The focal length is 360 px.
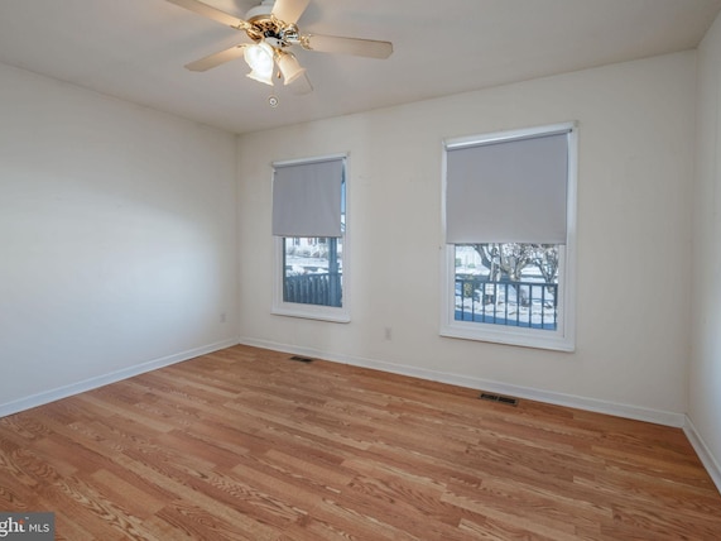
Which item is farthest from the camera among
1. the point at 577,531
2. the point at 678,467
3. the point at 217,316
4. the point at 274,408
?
the point at 217,316

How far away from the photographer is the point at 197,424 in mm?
2605

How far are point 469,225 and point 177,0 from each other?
8.00 ft

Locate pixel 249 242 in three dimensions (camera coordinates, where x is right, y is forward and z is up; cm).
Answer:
(-136, 452, 35)

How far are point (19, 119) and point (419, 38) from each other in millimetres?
2967

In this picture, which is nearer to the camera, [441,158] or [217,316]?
[441,158]

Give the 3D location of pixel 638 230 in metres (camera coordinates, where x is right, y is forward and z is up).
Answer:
(1.98, 2.54, 0.28)

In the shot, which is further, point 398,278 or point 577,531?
point 398,278

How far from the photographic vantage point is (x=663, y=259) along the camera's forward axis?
97.2 inches

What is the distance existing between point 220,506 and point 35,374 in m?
2.19

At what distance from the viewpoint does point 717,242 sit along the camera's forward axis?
1992 millimetres

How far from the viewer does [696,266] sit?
91.0 inches

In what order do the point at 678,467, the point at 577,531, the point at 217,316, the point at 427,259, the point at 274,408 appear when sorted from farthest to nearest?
the point at 217,316
the point at 427,259
the point at 274,408
the point at 678,467
the point at 577,531

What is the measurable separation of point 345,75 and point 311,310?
243 centimetres

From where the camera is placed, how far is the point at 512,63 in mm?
2601

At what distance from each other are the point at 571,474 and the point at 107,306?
3.80 metres

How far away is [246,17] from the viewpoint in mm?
1898

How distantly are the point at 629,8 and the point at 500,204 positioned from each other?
4.59 ft

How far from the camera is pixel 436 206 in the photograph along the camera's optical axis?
3.29m

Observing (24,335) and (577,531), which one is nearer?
(577,531)

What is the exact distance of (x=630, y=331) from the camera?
2.59 meters

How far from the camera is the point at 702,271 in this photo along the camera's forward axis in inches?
86.8

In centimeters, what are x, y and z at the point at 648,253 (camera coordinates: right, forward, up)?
(204, 251, 12)
